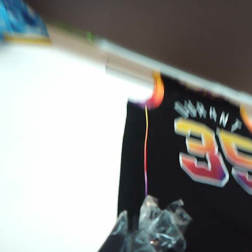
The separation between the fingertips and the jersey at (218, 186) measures 35 cm.
